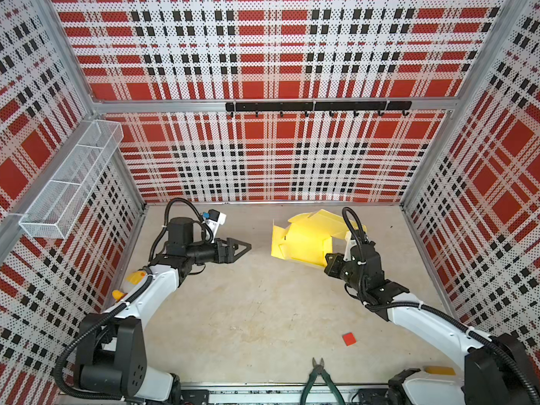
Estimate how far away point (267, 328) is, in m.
0.892
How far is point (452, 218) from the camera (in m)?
0.980
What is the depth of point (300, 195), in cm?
127.6
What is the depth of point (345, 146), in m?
1.070
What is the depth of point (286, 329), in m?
0.886
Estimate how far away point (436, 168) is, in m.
1.069
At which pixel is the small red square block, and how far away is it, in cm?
(349, 338), 86.8 cm
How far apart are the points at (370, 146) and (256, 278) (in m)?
0.659
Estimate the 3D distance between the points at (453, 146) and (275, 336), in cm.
88.8
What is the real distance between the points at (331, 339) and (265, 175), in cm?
68.6
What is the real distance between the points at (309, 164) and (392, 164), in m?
0.332
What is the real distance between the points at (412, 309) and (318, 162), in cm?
72.6
